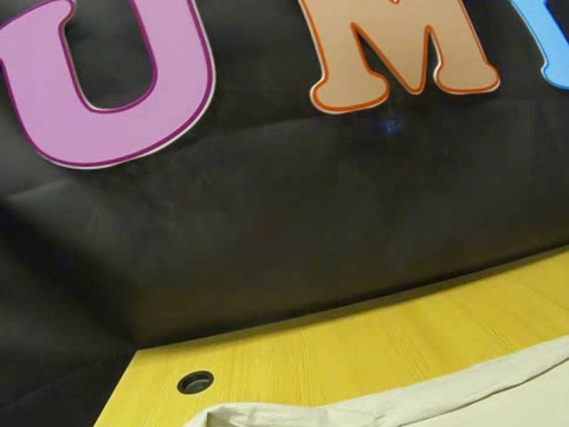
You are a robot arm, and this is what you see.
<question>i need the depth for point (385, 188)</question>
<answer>52.0 centimetres</answer>
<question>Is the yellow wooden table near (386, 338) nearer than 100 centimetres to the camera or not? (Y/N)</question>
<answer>Y</answer>
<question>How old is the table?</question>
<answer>Can't tell from the photo.</answer>
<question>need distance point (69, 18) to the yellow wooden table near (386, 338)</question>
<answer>65.0 centimetres</answer>
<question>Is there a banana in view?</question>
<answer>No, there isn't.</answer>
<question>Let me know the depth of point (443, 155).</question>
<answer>51.8 centimetres</answer>
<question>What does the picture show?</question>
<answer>A yellow wooden surface with a round black fitting and some pale cloth lies in front of a black backdrop with large colorful letters.</answer>
